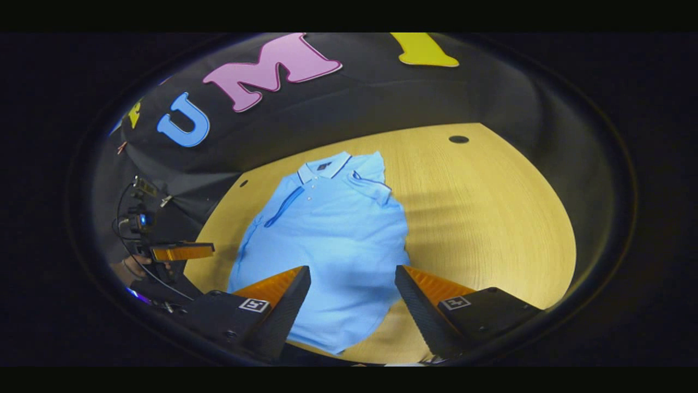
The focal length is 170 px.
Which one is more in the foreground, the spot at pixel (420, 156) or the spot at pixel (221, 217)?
The spot at pixel (420, 156).
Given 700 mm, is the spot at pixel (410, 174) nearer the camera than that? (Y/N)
Y.
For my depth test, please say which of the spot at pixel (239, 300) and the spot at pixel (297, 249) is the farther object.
The spot at pixel (297, 249).
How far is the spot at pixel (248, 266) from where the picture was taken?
317 mm.
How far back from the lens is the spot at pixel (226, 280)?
312 mm.
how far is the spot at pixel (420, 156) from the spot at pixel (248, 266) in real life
534 mm.
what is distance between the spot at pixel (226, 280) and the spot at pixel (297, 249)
276 mm.
